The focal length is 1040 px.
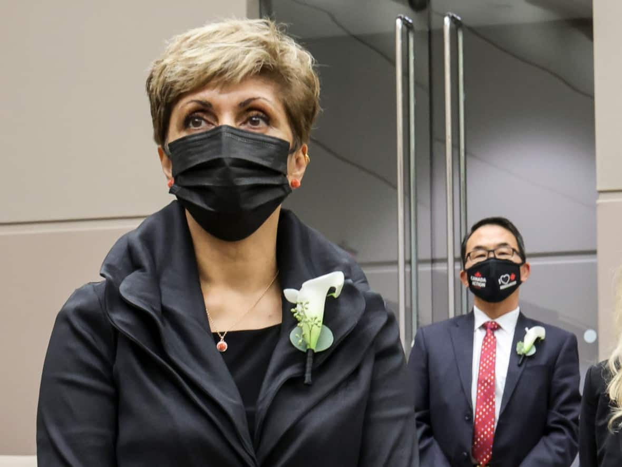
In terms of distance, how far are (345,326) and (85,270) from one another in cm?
379

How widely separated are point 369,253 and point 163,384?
3924 mm

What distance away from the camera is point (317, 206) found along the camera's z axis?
5578 millimetres

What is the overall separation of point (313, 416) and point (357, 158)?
399cm

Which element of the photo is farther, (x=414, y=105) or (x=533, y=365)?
(x=414, y=105)

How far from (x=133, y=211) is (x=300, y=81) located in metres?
3.57

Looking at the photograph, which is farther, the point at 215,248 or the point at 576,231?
the point at 576,231

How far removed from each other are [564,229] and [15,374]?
2.91 m

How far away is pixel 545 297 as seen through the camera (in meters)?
5.35

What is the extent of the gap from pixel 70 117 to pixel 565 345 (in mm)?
2725

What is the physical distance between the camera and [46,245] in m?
5.34

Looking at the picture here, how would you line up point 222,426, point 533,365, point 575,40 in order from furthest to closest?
point 575,40 > point 533,365 > point 222,426

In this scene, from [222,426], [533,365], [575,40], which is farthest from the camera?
[575,40]

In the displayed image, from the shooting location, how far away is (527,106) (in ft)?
17.7

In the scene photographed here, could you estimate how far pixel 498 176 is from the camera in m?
5.43

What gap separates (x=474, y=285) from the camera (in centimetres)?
442

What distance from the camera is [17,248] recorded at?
211 inches

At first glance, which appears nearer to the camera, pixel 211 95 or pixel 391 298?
pixel 211 95

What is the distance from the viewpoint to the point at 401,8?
18.0 feet

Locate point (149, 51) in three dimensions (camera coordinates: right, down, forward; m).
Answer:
(-0.82, -0.93, 5.33)

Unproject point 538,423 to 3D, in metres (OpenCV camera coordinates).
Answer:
(0.91, 0.76, 4.15)

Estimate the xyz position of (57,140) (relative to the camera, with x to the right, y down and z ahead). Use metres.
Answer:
(-1.30, -0.48, 5.36)

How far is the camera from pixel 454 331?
445 cm
